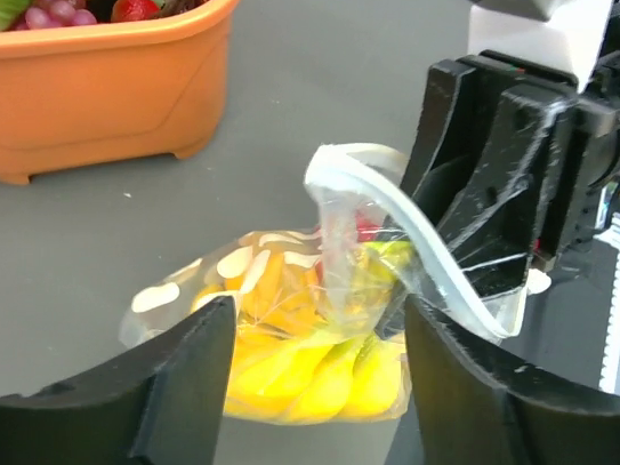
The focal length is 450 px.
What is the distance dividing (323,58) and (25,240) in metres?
0.360

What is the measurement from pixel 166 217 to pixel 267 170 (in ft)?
0.350

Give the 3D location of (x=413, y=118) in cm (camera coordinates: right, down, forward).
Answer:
(11.6, -12.7, 50.1)

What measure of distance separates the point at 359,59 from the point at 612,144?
1.220ft

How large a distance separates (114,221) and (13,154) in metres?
0.090

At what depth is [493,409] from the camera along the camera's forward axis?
0.235ft

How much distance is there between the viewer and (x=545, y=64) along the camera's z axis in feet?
0.591

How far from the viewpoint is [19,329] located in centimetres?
34.3

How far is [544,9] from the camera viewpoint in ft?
0.546

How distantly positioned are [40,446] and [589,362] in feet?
1.482

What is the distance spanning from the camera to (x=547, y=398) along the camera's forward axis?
74 millimetres

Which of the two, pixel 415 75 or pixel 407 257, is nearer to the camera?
pixel 407 257

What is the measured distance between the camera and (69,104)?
31.3 centimetres

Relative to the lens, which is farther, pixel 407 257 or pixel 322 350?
pixel 322 350

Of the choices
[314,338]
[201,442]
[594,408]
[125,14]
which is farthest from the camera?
[125,14]

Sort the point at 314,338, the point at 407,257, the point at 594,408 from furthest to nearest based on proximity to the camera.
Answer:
1. the point at 314,338
2. the point at 407,257
3. the point at 594,408

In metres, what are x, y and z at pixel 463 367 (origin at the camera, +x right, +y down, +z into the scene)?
(0.032, 0.028, 0.091)

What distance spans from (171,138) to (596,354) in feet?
1.399

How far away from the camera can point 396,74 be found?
20.77 inches

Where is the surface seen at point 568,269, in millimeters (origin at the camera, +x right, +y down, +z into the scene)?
(254, 36, 432)

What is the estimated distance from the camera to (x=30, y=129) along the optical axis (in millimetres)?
325

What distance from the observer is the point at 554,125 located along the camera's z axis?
166 mm

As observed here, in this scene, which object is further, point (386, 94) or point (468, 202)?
point (386, 94)
